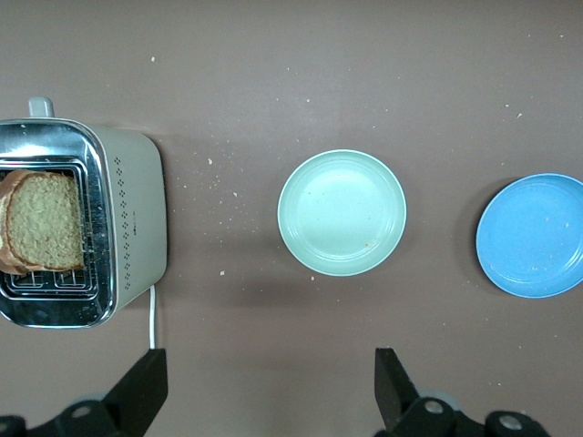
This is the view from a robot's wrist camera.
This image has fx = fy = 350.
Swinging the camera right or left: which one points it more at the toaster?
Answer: Left.
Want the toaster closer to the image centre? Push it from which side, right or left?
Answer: Left.
